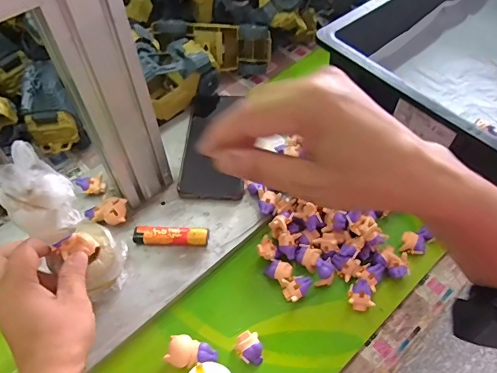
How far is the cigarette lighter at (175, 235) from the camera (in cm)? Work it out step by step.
Endpoints: (133, 234), (208, 237)
Physical size ≈ 8.4 cm
Size in pixels = √((208 − 133)² + (237 − 234)²) = 75 px
Focal length ≈ 410 px
Depth = focal length × physical size / size in pixels = 410 × 8.4 / 75 = 45.9 cm
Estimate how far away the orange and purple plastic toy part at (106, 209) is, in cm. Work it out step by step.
Endpoints: (84, 212), (127, 212)
Physical size ≈ 4.8 cm
Size in pixels = 127 − 84 = 43 px
Depth = focal length × physical size / size in pixels = 410 × 4.8 / 43 = 45.8 cm
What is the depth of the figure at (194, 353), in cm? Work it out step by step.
Endpoints: (163, 357), (218, 357)
Physical size ≈ 5.2 cm
Size in pixels = 218 − 163 = 55 px
Depth = focal length × physical size / size in pixels = 410 × 5.2 / 55 = 38.8 cm
